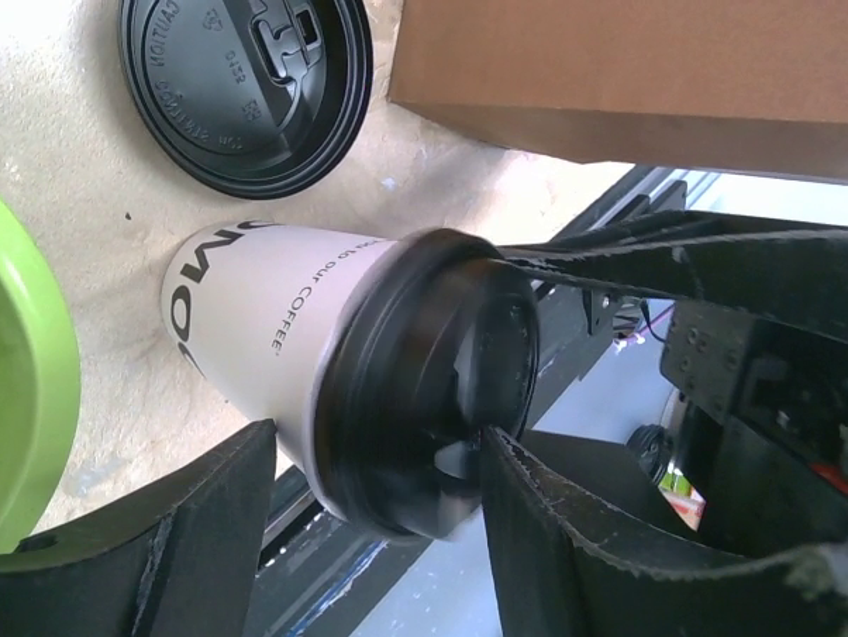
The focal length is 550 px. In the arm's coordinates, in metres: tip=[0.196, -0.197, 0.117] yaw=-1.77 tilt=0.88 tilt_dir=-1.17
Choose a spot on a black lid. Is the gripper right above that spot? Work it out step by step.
Black lid: pixel (251, 88)
Where the gripper would land: (376, 433)
Offset right in the image ≈ 0.031 m (as if seen from straight overhead; perspective puts the point's pixel left of the landing spot)
Offset up in the image ≈ 0.089 m
Image right, in the arm's axes = (cos(yaw), sin(yaw)) = (cos(-1.77), sin(-1.77)) = (-0.198, -0.980)
Image up, in the arm's axes = (-sin(yaw), cos(yaw)) = (0.980, -0.198)
Move = offset right * image right + offset up * image up = 0.031 * (-0.198, -0.980) + 0.089 * (0.980, -0.198) = (0.081, -0.048) m
Goal = tip + move = (0.196, -0.197) + (0.081, -0.048) = (0.277, -0.245) m
Distance to move = sqrt(0.081^2 + (-0.048)^2) = 0.094 m
Lined up (within 0.02 m)? 0.094 >= 0.02, so no
